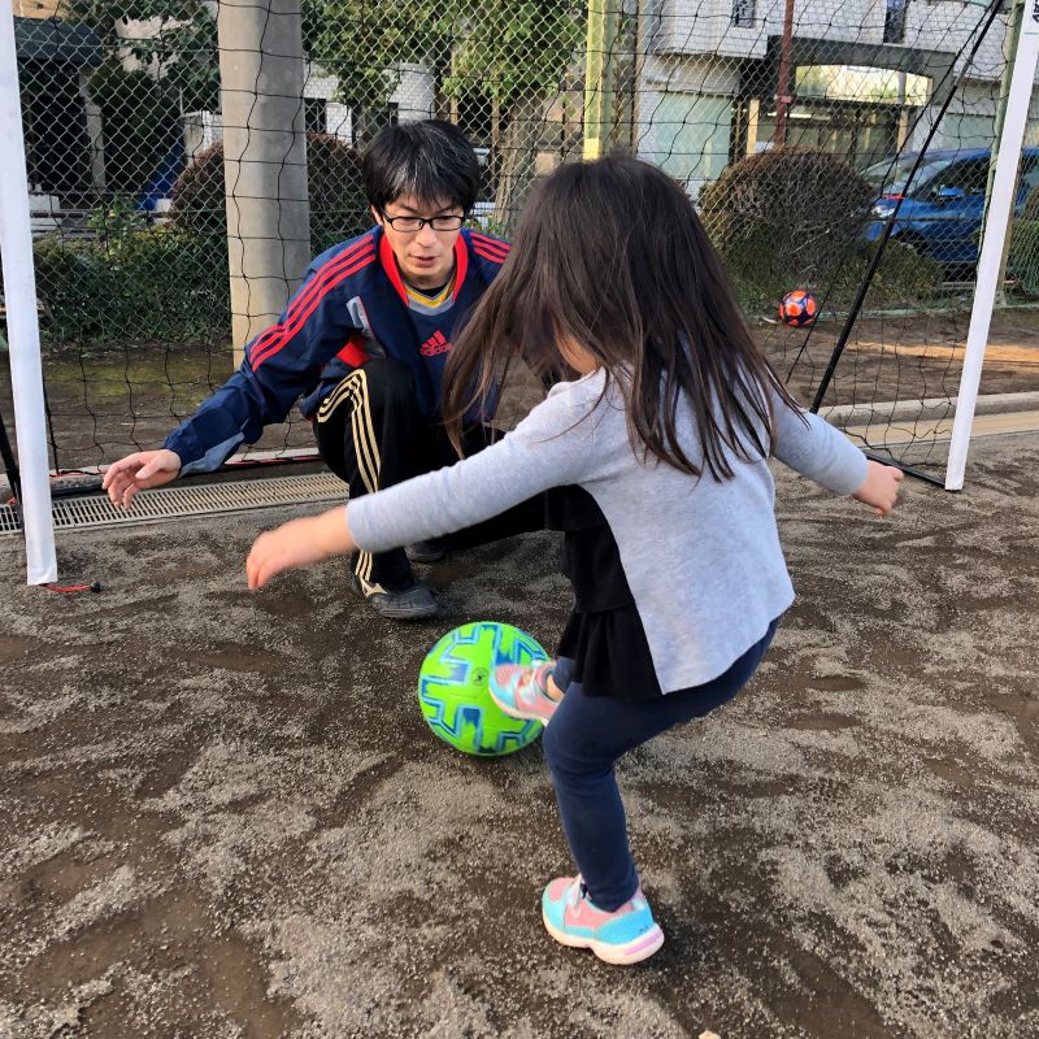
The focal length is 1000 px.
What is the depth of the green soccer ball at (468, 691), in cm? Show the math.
Edge pixels: (482, 621), (482, 757)
Real size ≈ 30.3 cm
Apparent size = 757 − 621 = 136 px
Distance = focal length × real size ÷ apparent size = 1000 × 30.3 ÷ 136 = 222.8 cm
